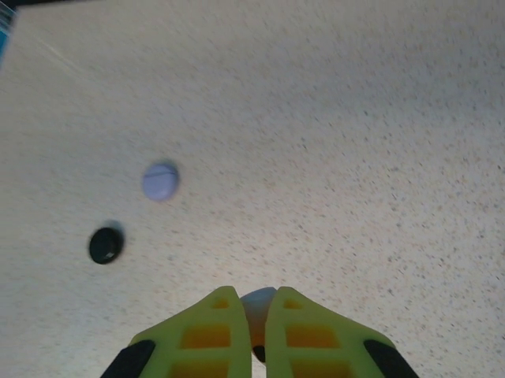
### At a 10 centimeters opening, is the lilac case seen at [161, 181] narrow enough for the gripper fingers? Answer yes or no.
Yes

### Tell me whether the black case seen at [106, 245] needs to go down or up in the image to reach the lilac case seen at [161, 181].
Up

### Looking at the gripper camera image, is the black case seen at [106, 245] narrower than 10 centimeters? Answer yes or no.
Yes

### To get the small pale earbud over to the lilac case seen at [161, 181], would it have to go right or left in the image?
Left

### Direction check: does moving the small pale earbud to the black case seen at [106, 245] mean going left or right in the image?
Left

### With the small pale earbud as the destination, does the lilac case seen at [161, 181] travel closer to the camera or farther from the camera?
Closer

